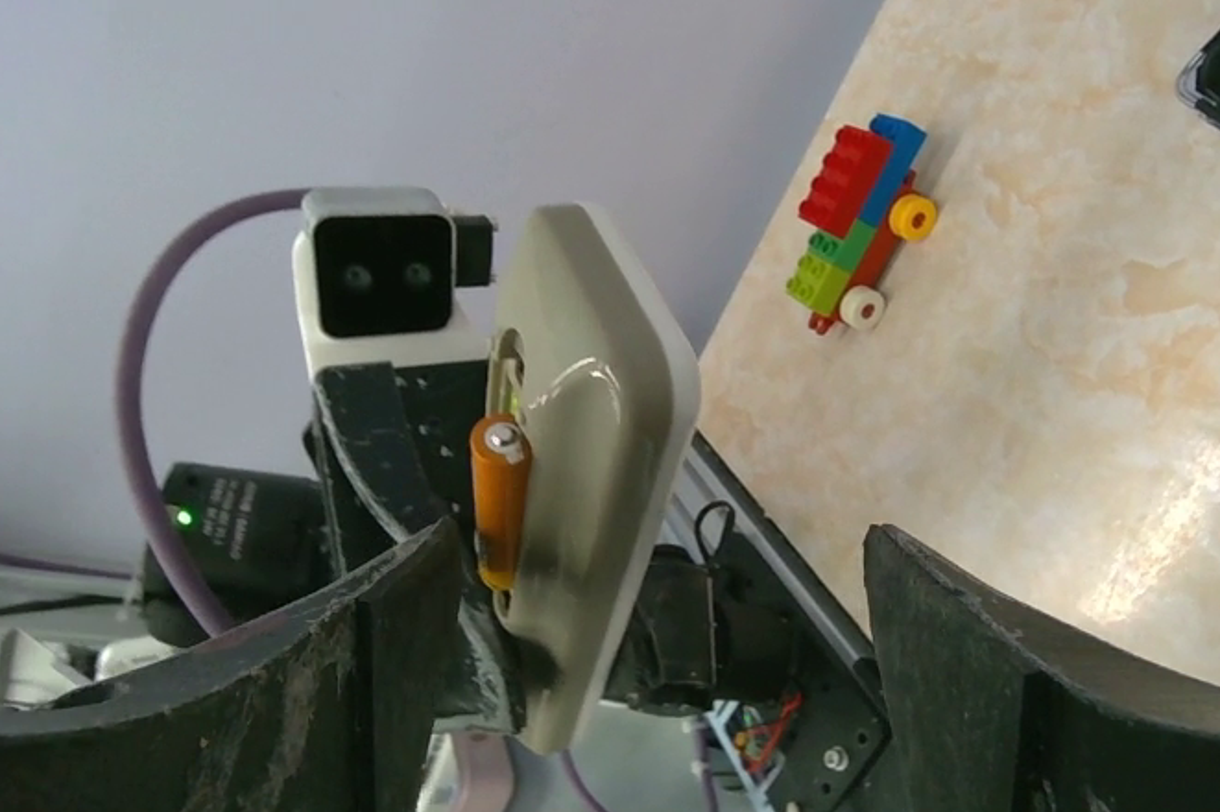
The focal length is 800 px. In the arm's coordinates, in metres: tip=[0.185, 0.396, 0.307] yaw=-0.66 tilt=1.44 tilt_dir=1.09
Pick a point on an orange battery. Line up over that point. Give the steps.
Orange battery: at (501, 447)
Where the gripper would land: (662, 539)
Gap right in the image: about 0.008 m (measured parallel to the ground, though from here the point appears left of the landing spot)
Gap up in the image: about 0.005 m
Image right, in the arm's axes = (cos(yaw), sin(yaw)) = (cos(-0.66), sin(-0.66)) = (0.790, -0.613)
Image up, in the arm's axes = (-sin(yaw), cos(yaw)) = (0.613, 0.790)
Move = gap right * image right + gap up * image up = 0.008 * (0.790, -0.613) + 0.005 * (0.613, 0.790) = (0.009, -0.001) m
Target = tip + move = (0.185, 0.396) + (0.009, -0.001) = (0.194, 0.395) m
Distance to move = sqrt(0.009^2 + (-0.001)^2) = 0.009 m
Lined up already (within 0.02 m)? 0.009 < 0.02, so yes
